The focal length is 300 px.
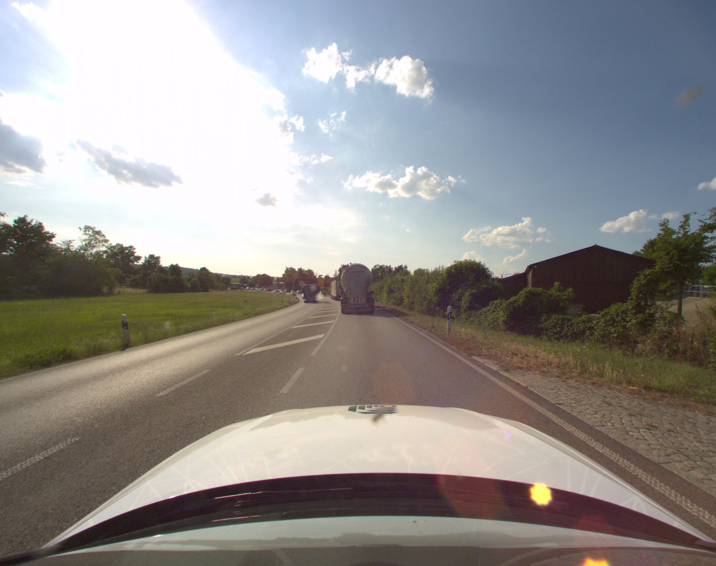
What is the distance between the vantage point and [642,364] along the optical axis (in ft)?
18.9

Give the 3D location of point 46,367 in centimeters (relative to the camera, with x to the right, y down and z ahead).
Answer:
(-729, 197, 724)

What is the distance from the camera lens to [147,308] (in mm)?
33946

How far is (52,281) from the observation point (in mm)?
50319

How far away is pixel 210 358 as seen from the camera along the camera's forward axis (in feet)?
24.2

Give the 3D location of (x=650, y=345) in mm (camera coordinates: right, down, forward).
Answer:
(7196, 1516, 7032)

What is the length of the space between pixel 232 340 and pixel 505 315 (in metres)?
9.89

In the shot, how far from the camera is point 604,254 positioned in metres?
31.8

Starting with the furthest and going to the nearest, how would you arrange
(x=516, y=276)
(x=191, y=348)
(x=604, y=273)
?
(x=516, y=276), (x=604, y=273), (x=191, y=348)

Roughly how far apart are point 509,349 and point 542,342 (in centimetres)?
217

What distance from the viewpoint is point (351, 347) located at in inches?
335

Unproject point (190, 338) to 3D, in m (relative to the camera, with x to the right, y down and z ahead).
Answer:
(-6.09, 2.02, 11.10)

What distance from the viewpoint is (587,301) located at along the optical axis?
32.4 m

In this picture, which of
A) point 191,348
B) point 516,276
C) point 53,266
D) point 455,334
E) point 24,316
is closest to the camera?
point 191,348

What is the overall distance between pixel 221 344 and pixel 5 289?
188 feet

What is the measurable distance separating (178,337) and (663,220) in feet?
50.0

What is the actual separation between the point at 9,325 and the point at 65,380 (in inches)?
804

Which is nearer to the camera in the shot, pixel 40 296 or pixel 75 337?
pixel 75 337

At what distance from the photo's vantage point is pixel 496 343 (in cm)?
783

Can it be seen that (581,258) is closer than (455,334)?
No

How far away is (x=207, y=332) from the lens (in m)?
13.1

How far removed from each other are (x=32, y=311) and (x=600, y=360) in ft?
136

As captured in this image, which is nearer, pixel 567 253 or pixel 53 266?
pixel 567 253
